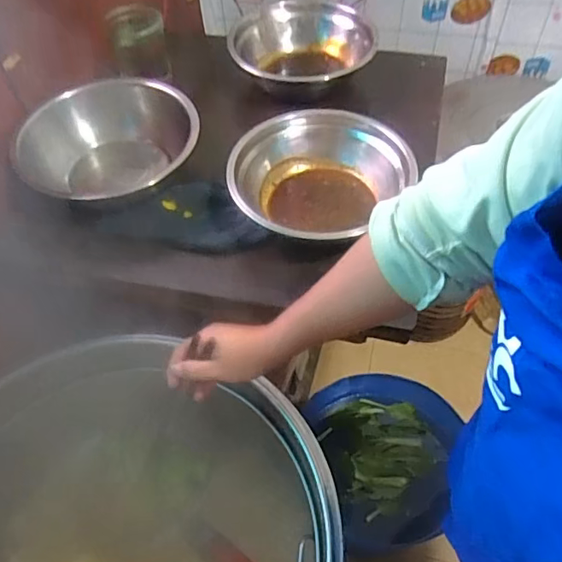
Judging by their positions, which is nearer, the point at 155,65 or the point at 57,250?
the point at 57,250

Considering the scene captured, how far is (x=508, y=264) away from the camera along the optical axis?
0.820ft

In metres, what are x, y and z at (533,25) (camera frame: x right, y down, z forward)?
(0.619, -0.619, 1.351)

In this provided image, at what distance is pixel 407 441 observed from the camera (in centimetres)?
110.0

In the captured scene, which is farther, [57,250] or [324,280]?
[57,250]

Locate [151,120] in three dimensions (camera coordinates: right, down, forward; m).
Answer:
(-0.205, -0.251, 0.841)

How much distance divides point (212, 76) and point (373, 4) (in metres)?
0.601

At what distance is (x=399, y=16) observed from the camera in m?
1.409

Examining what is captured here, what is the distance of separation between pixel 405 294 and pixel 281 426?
27.4 centimetres

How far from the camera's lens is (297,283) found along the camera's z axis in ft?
2.215

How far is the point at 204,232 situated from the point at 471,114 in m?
0.979

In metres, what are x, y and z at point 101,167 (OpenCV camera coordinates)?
(-0.277, -0.171, 0.809)

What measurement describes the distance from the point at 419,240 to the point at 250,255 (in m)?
0.327

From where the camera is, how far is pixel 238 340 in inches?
20.65

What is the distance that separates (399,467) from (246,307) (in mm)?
620

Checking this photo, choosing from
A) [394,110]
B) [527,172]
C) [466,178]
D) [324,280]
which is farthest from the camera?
[394,110]

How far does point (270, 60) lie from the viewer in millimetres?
985

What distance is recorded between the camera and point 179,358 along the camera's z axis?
1.786 feet

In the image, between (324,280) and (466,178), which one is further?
(324,280)

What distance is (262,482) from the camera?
775 millimetres

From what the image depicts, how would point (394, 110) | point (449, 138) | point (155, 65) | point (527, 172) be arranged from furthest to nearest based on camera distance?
point (449, 138) > point (155, 65) > point (394, 110) > point (527, 172)

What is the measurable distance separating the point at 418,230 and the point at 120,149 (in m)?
0.587

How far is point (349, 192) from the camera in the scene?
2.518 ft
